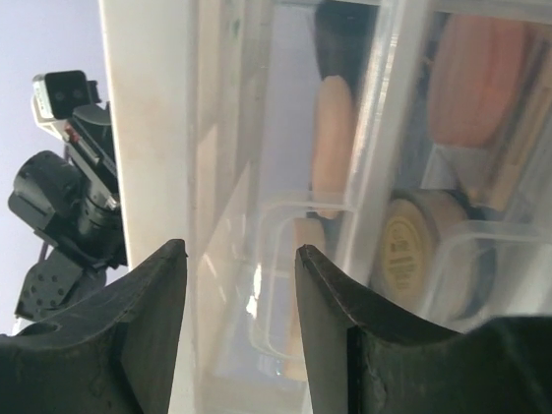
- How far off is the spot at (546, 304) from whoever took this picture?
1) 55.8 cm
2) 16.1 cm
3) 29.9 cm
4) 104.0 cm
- 2
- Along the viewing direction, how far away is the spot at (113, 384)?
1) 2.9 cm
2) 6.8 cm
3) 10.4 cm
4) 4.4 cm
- 2
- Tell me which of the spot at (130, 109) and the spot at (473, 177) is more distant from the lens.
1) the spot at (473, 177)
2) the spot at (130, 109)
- 1
